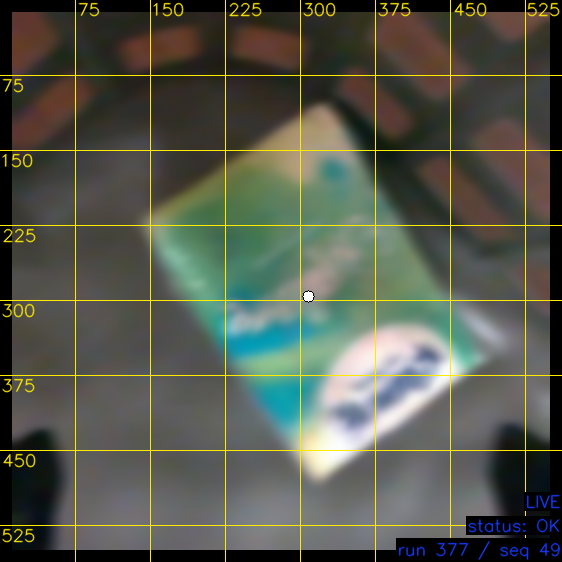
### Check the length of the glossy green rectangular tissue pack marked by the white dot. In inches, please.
3 in

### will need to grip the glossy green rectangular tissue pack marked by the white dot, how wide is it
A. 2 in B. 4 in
A

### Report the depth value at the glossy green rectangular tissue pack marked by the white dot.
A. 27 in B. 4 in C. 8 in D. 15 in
B

